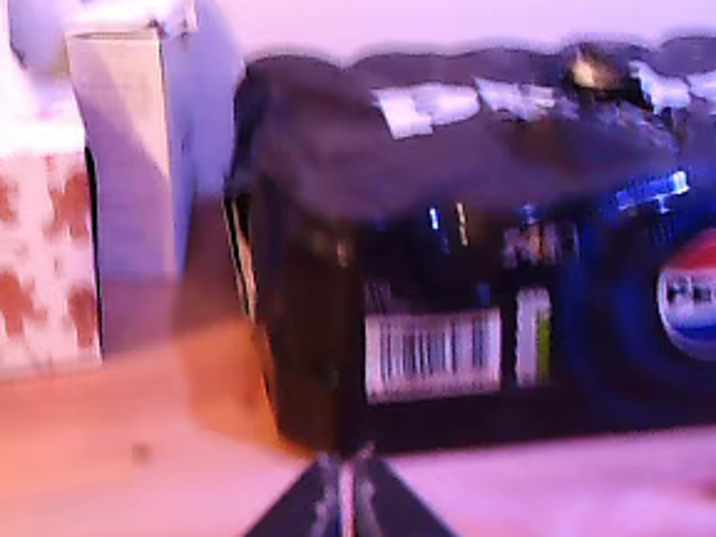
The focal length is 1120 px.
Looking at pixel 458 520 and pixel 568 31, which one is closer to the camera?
pixel 458 520

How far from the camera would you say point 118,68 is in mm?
589

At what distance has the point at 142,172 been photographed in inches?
24.41

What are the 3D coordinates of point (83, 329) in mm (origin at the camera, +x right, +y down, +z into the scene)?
(-138, 31, 559)

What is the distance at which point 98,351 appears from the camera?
0.57 m

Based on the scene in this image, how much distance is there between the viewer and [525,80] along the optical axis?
2.046ft

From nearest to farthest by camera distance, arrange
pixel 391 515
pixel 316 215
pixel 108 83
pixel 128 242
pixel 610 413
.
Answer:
pixel 391 515, pixel 316 215, pixel 610 413, pixel 108 83, pixel 128 242

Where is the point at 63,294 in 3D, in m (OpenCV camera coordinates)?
(-0.145, 0.013, 0.546)

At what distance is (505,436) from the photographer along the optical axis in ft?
1.68

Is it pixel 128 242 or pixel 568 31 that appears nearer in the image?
pixel 128 242

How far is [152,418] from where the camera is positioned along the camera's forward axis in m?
0.53

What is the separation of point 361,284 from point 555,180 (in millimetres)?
101

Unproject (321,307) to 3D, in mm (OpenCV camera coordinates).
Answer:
(-15, 16, 473)

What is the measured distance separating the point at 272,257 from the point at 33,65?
196 mm

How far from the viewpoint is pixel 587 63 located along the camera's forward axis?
2.104 feet

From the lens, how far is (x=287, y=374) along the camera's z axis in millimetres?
495

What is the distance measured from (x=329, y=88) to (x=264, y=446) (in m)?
0.20

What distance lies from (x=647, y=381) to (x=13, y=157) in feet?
1.00

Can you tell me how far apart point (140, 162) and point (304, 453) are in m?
0.20

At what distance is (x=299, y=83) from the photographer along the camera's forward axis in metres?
0.61

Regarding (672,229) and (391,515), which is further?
(672,229)

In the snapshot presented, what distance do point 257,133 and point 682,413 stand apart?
246 mm

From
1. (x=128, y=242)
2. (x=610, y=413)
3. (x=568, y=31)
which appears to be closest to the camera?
(x=610, y=413)
